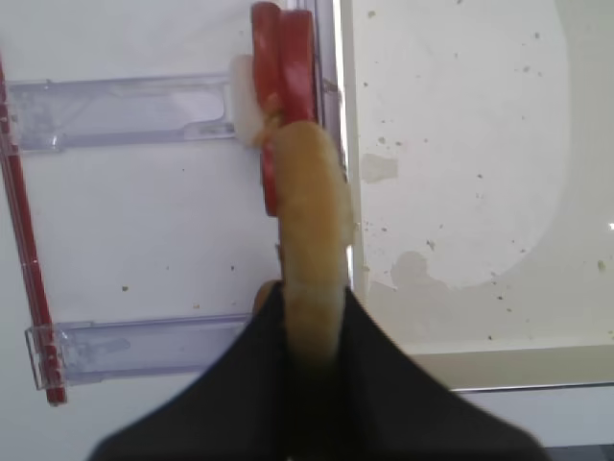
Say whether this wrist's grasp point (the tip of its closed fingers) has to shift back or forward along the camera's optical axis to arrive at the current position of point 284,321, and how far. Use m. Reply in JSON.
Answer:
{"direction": "back", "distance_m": 0.027}

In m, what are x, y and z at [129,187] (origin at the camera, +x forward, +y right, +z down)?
(0.264, -0.100, -0.012)

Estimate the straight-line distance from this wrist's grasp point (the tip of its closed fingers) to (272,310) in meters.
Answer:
0.023

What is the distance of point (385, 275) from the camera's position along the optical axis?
272 millimetres

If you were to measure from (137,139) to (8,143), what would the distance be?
71 mm

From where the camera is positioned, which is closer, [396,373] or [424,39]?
[396,373]

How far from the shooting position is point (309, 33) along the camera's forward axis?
193 mm

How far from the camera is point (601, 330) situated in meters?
0.276

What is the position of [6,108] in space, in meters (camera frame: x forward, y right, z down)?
(0.255, -0.162, -0.054)

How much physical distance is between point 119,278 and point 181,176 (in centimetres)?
7.2

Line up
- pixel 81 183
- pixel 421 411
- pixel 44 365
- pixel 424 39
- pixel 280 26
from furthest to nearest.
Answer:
pixel 44 365
pixel 81 183
pixel 424 39
pixel 280 26
pixel 421 411

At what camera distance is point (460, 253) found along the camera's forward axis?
10.53 inches

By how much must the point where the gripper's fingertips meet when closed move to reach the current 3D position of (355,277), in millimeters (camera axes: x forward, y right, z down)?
(150, 26, 12)

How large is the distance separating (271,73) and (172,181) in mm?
102

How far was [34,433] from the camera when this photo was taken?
30.0cm

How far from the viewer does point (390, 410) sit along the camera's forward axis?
0.064 meters

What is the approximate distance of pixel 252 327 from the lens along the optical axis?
3.67 inches

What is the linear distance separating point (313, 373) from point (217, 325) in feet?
0.660

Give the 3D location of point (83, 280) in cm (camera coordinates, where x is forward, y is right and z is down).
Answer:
(27.7, -13.1, 4.2)

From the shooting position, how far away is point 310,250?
0.277ft

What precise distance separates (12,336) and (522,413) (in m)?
0.313

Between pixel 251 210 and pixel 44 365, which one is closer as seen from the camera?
pixel 251 210

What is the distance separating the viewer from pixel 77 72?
0.823 ft

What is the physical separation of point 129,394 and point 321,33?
0.241m

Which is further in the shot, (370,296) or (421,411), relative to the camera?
(370,296)

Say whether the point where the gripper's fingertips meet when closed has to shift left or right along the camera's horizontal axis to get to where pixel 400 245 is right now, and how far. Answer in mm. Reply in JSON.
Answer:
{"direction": "right", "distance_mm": 52}

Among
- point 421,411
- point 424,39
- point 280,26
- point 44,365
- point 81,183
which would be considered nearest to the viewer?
point 421,411
